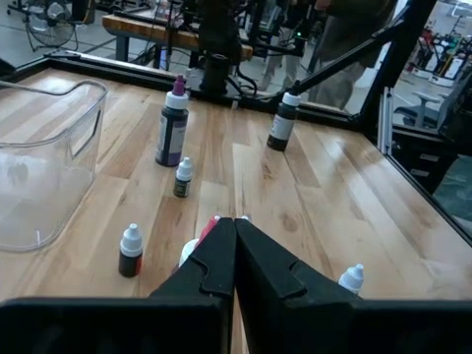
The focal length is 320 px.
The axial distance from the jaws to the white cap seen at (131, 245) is 121 millimetres.
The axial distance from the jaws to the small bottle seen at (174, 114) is 303 millimetres.
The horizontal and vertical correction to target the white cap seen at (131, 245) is 72 millimetres left and 78 millimetres down.
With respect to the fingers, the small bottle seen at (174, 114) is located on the left.
